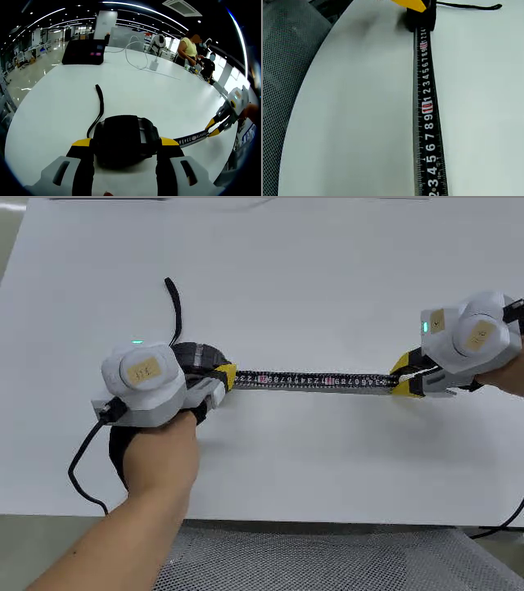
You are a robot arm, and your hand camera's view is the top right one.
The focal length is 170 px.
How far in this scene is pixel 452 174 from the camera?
0.409ft

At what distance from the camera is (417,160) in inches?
5.20

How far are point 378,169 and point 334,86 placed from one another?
5.01 inches

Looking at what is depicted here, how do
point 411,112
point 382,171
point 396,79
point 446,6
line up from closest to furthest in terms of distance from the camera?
point 382,171, point 411,112, point 396,79, point 446,6

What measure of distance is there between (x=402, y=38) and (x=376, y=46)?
0.133 ft

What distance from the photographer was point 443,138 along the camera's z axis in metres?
0.145

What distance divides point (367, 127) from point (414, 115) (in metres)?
0.051

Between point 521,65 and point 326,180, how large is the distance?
277 mm

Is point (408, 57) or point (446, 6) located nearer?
point (408, 57)

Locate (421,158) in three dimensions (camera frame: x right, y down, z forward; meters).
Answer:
(0.022, 0.050, 0.129)

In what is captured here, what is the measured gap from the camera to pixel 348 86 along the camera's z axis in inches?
8.32

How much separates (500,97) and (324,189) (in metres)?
0.214

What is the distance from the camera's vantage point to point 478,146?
0.434 feet

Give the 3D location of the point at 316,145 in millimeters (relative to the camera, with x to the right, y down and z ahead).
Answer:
(-93, 49, 174)

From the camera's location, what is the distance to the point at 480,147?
13.1 centimetres

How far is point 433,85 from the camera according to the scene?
0.172 metres

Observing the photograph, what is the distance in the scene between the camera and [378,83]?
0.201 meters

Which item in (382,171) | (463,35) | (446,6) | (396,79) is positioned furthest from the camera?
(446,6)

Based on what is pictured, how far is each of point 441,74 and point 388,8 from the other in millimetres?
232

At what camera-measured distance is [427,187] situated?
108 mm

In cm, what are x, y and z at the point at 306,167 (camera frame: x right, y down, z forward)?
(-10.5, 7.1, 16.2)

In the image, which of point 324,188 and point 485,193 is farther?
point 324,188

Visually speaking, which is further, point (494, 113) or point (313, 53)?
point (313, 53)
